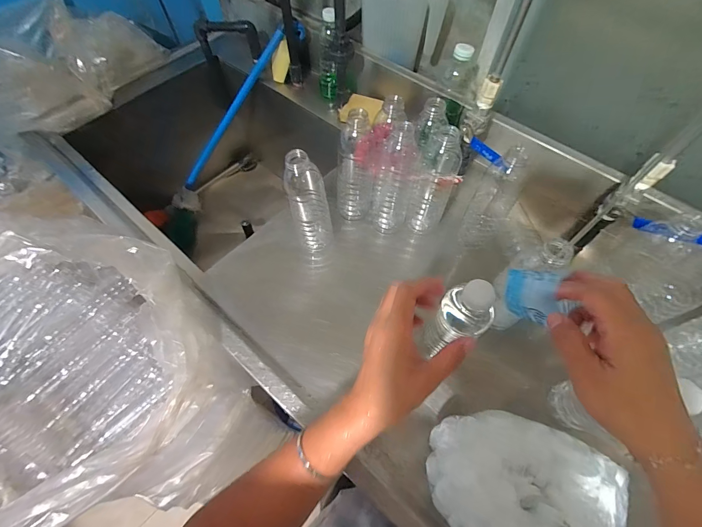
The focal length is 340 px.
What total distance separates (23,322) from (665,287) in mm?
1011

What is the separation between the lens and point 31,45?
0.84m

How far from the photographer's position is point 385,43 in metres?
0.71

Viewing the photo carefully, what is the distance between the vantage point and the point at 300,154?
1.449 feet

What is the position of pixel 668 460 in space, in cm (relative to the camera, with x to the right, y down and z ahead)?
(20.0, 12.4, 21.4)

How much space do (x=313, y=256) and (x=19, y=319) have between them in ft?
1.70

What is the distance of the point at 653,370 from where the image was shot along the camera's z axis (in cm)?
22.6

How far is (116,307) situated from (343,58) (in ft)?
2.22

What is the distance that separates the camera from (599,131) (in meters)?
0.61

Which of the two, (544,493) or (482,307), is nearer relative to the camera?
(482,307)

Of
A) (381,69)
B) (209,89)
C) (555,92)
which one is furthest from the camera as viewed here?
(209,89)

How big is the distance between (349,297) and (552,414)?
0.36 metres

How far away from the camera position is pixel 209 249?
1.17m

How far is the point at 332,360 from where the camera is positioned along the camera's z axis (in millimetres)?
590

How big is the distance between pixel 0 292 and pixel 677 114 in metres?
1.20

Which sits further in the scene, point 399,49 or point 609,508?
point 399,49

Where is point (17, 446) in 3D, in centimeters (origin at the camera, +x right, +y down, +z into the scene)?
(-55.3, 30.3, 56.1)

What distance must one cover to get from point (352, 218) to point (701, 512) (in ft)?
1.82

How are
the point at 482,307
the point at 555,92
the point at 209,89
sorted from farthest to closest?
1. the point at 209,89
2. the point at 555,92
3. the point at 482,307

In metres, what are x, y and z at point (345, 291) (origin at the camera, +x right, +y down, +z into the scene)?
(-0.010, 0.053, 0.641)

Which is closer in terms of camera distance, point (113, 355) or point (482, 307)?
point (482, 307)

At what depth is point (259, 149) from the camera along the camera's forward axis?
1204mm

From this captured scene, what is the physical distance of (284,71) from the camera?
2.786 ft
